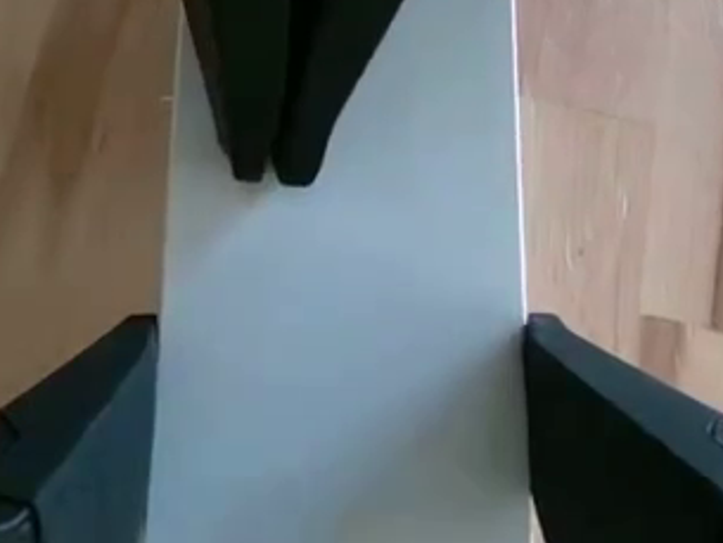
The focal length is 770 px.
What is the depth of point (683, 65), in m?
0.170
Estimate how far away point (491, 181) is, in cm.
9.9
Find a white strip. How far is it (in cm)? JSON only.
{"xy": [340, 515], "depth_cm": 8.6}
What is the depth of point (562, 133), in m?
0.164
